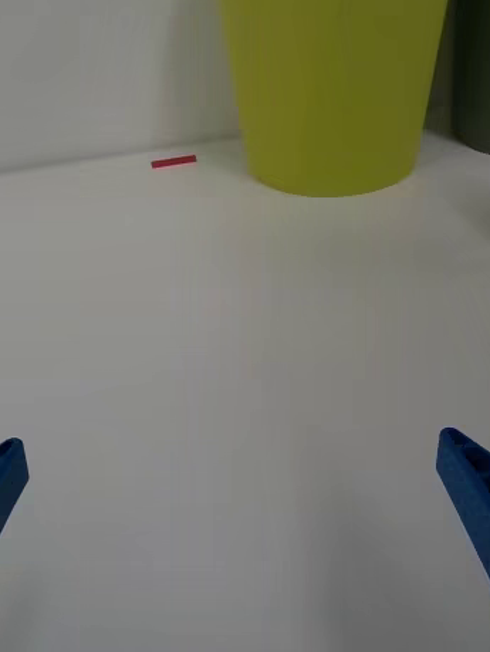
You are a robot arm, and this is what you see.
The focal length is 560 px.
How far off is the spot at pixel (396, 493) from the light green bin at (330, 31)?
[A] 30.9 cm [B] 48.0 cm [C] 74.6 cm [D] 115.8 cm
A

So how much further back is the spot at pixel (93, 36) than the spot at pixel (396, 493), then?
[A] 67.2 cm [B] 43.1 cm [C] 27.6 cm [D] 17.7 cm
C

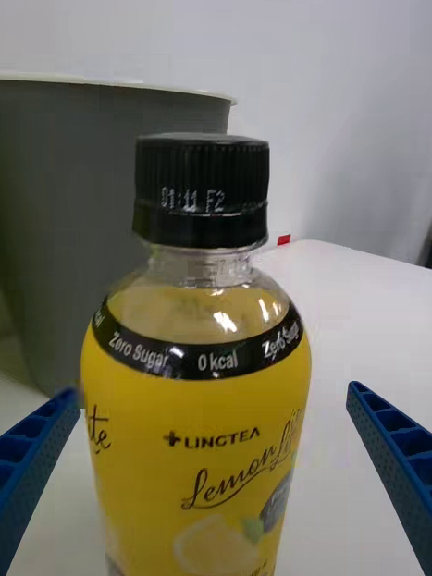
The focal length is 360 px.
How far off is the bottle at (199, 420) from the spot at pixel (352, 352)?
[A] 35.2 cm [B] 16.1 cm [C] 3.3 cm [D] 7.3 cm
A

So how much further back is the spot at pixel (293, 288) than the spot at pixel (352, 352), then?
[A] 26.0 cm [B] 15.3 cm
B

